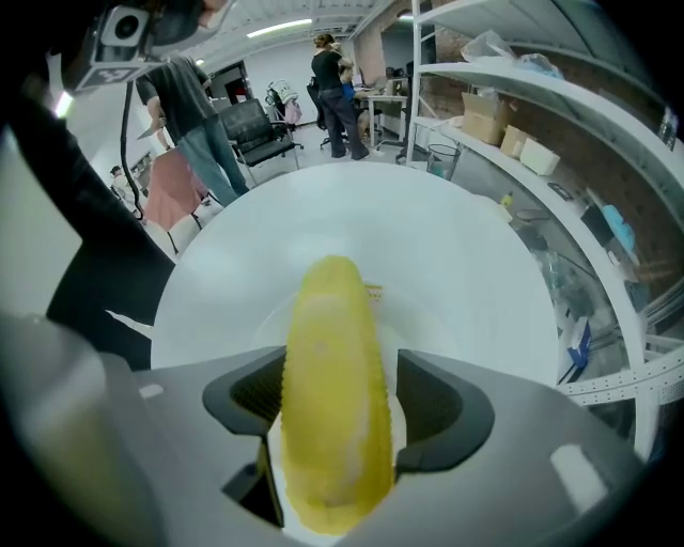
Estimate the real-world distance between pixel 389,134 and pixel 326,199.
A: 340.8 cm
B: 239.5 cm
A
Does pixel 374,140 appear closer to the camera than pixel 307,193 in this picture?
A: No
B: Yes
A
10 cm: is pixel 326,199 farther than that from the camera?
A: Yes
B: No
A
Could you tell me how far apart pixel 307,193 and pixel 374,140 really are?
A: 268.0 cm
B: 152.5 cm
A
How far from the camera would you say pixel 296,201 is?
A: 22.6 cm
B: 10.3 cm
A
